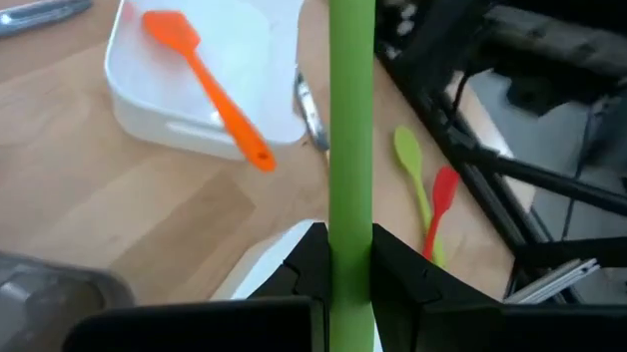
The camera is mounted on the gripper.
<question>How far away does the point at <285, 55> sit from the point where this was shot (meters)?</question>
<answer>About 0.317 m from the camera.</answer>
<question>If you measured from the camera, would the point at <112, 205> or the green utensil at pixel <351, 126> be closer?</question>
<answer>It looks like the green utensil at pixel <351, 126> is nearer.</answer>
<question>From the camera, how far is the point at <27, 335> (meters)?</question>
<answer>It's 0.204 m away.</answer>
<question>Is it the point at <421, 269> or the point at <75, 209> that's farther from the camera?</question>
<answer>I'd go with the point at <75, 209>.</answer>
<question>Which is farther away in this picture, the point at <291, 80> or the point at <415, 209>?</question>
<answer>The farther one is the point at <415, 209>.</answer>
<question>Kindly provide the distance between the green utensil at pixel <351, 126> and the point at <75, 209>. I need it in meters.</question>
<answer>It comes to 0.239 m.</answer>
